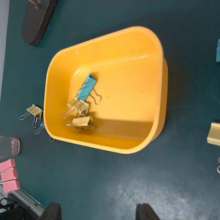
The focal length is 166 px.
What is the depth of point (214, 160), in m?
0.214
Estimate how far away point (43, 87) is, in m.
0.471
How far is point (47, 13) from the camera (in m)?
0.463
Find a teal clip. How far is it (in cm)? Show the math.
Pixel: (86, 87)
Edges: (79, 99), (93, 77)
Span in pixels = √((93 - 79)² + (99 - 77)²) = 26 px
Physical span ≈ 5.1 cm
Distance from the camera = focal length × physical span / span in pixels = 166 × 5.1 / 26 = 32.6 cm
